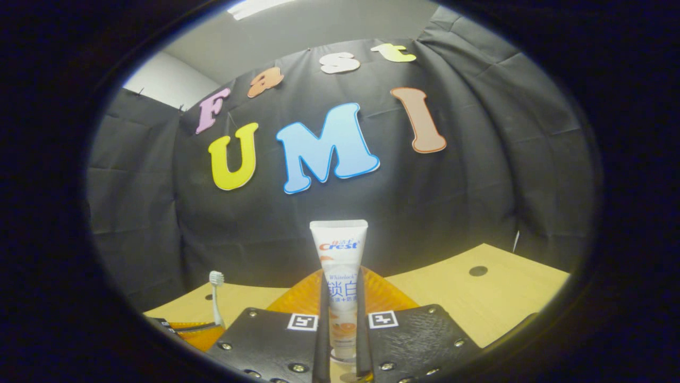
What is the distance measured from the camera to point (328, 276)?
0.12 m

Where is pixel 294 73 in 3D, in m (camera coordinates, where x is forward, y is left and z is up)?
(0.634, 0.244, 0.724)

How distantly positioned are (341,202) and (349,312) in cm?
45.8

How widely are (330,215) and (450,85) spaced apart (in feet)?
2.81

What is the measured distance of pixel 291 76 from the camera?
0.63 metres

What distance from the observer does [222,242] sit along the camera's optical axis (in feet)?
2.01

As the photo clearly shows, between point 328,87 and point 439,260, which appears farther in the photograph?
point 328,87

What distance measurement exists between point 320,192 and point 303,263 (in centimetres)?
29.3

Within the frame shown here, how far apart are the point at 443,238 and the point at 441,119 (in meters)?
0.50

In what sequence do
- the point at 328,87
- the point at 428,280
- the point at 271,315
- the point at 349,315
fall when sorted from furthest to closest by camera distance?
the point at 328,87
the point at 428,280
the point at 349,315
the point at 271,315

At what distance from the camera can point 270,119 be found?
631 mm

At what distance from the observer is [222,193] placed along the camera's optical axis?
0.63 meters

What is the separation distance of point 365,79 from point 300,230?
745mm

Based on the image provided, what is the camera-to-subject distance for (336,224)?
129 mm

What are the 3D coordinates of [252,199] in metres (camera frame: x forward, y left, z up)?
(0.611, 0.352, -0.012)

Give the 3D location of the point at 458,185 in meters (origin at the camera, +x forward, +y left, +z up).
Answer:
(0.505, -0.418, 0.043)

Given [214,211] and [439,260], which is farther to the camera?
[214,211]

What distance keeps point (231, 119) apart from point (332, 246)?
931 mm

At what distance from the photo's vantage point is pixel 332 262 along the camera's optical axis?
0.12 metres

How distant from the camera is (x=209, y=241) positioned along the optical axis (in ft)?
2.01

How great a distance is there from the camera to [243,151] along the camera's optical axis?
63.8 cm

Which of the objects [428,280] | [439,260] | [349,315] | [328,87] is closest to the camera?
[349,315]

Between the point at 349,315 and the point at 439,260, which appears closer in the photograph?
the point at 349,315
